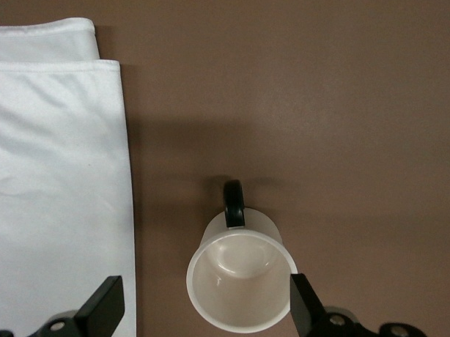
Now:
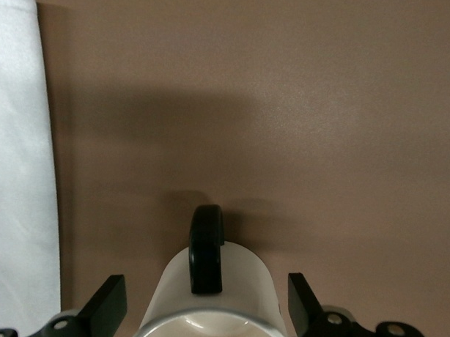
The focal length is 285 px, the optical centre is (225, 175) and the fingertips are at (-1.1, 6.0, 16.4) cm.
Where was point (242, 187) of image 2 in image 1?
[254, 171]
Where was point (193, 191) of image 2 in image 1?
[220, 175]
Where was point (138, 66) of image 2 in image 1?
[180, 101]
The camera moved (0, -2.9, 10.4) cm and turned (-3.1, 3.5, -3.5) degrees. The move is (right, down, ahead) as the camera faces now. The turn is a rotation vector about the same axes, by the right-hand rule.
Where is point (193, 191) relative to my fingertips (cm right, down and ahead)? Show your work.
Same point in image 1: (220, 175)
Lens distortion: small
Without the rotation = (220, 175) rotated by (3.1, -3.5, 3.5) degrees = (203, 159)
Disparity in y = 159 - 191 = -32 px
Pixels from centre = 159 - 175 = -16 px
Depth = (focal length × move down - pixels from centre × move ahead) / disparity = (285 × (-2.9) - (-16) × 10.4) / (-32) = (-826.5 - (-166.4)) / (-32) = -660.1 / (-32) = 20.6 cm
Right of the camera = (x - centre x) × depth / focal length = (193 - 225) × 20.6 / 285 = -2.3 cm
Down from the camera = (y - centre y) × depth / focal length = (191 - 175) × 20.6 / 285 = 1.2 cm
From the fingertips = (right, down, depth) - fingertips = (-2.3, 1.2, 20.6) - (-1.1, 6.0, 16.4) = (-1.2, -4.8, 4.2) cm
Between the fingers? no
